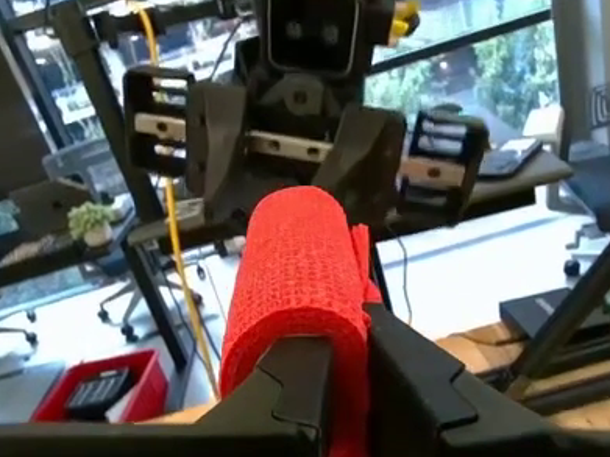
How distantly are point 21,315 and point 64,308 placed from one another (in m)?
0.262

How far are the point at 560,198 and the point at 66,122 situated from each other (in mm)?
2667

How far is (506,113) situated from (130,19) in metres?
3.042

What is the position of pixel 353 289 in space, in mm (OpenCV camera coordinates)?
(10, 12, 102)

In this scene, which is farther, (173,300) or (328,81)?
(173,300)

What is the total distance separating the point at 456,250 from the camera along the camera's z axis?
2586mm

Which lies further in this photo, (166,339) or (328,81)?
(166,339)

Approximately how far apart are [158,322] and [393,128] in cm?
213.7

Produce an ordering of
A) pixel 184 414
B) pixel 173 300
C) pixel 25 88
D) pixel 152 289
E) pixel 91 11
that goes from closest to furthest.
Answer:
pixel 184 414 < pixel 91 11 < pixel 152 289 < pixel 173 300 < pixel 25 88

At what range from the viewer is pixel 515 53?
3.313m

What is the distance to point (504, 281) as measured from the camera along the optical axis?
7.251 feet

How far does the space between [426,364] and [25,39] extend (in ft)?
11.098

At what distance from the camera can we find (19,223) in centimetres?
199.8

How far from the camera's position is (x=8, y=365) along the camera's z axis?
2.711 m

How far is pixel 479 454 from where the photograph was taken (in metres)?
0.053

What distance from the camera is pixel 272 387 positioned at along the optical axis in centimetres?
6.9

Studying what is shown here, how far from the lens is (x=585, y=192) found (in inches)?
61.56

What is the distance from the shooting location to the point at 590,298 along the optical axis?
499 mm

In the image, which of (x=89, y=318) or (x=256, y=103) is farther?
(x=89, y=318)

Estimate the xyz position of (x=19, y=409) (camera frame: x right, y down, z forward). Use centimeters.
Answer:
(-134.6, 85.2, 228.2)

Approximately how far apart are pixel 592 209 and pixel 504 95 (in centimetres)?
212.4

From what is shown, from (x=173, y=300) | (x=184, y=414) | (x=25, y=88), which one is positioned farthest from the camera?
(x=25, y=88)

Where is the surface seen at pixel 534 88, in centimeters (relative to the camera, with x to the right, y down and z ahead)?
(150.9, -92.4, 339.3)
